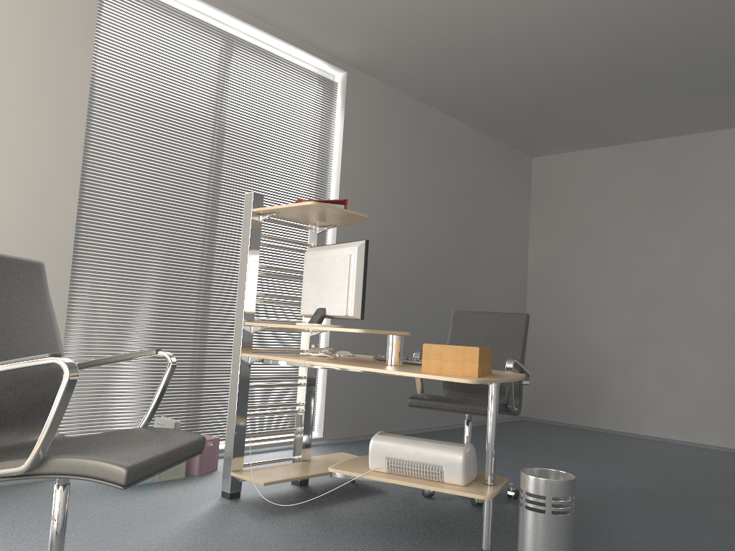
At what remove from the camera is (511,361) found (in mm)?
3396

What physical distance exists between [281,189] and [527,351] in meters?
3.80

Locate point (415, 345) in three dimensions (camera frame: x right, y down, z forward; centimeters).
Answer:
(43, 63, 571)

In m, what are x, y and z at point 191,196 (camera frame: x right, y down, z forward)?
(-1.13, -0.51, 4.10)

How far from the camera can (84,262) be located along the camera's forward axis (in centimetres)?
358

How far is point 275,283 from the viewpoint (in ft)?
15.1

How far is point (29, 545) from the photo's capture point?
2399 millimetres

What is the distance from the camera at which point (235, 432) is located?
3.21 metres

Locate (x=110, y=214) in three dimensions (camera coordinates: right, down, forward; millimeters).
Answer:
(-1493, -357, 3703)

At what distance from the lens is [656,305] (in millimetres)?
6287

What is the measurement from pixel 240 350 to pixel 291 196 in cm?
178

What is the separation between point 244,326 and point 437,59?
2790 millimetres

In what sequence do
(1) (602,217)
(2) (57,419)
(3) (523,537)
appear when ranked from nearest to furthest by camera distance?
(2) (57,419) < (3) (523,537) < (1) (602,217)

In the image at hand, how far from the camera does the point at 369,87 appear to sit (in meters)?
5.28

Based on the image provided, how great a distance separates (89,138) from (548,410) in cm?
535

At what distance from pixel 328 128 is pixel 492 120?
1.95 m

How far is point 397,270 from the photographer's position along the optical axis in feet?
18.1

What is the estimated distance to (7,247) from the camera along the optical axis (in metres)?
3.22

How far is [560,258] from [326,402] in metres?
3.45

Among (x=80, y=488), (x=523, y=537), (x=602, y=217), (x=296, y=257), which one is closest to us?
(x=523, y=537)

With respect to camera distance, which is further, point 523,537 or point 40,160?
point 40,160

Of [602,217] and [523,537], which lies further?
[602,217]

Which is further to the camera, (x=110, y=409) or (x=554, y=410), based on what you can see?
(x=554, y=410)
